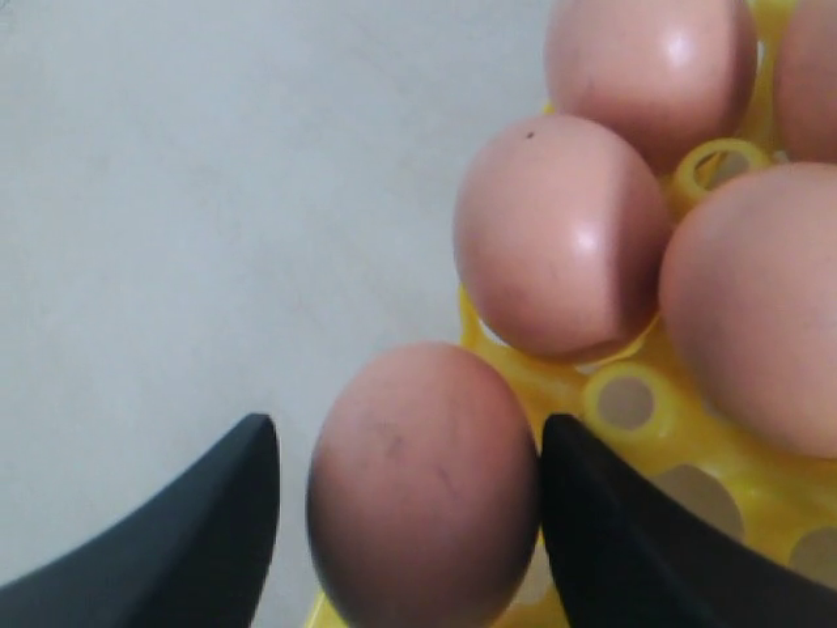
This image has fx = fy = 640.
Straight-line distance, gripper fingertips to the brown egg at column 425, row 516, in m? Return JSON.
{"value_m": 0.023}
